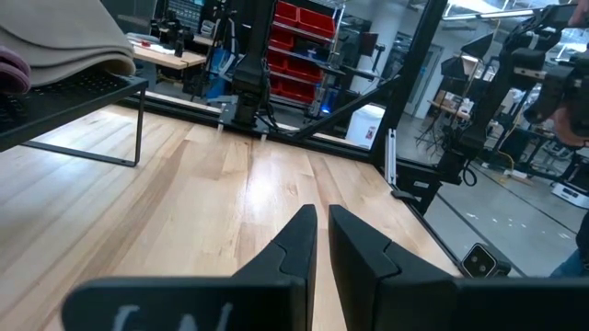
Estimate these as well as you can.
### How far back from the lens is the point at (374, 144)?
About 81.2cm.

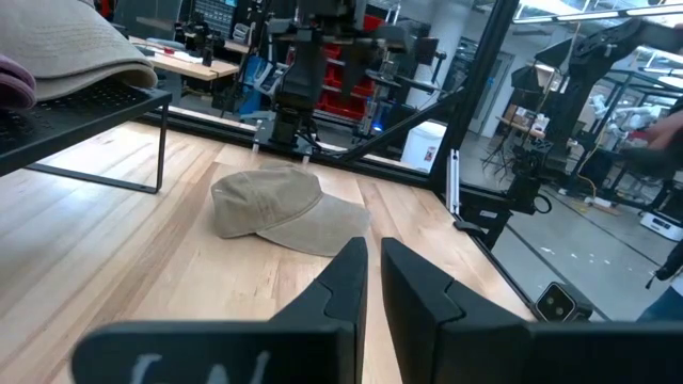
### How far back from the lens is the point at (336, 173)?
About 74.8cm.

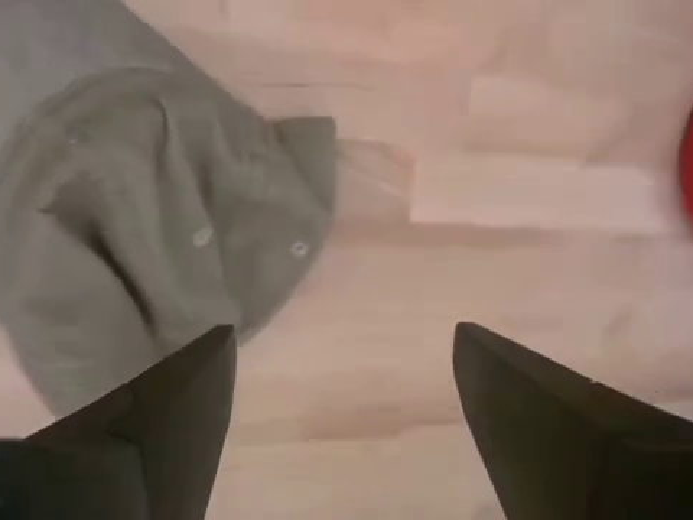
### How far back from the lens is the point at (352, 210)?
About 28.0cm.

